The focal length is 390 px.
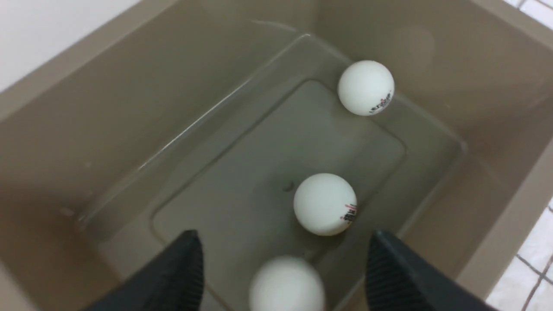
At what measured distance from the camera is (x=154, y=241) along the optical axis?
0.266 meters

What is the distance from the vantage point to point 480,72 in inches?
10.25

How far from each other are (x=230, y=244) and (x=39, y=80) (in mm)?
149

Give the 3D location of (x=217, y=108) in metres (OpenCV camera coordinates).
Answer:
(-0.049, -0.042, 0.314)

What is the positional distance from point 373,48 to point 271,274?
19.1 centimetres

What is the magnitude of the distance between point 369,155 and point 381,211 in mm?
46

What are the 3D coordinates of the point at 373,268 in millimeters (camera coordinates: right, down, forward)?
(27, 31, 112)

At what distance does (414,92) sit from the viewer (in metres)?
0.309

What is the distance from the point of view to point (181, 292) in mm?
94

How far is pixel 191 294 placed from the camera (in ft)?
0.336

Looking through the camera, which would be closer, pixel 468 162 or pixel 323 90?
pixel 468 162

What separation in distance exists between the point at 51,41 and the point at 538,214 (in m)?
0.389

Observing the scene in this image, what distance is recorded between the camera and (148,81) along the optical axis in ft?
0.805

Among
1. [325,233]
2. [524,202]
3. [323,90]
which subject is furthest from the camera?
[323,90]

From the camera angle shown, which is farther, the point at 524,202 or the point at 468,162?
the point at 468,162

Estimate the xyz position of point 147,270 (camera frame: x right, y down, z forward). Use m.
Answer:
(-0.030, 0.025, 0.091)

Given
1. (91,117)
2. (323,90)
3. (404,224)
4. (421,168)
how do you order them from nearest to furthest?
1. (91,117)
2. (404,224)
3. (421,168)
4. (323,90)

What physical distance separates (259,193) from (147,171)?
0.084m

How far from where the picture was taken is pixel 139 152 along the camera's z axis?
0.918 ft

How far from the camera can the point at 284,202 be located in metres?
0.282

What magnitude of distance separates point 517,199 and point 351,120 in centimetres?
15.1

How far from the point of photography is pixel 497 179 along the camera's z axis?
0.727 ft

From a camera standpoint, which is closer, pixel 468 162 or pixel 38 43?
pixel 468 162
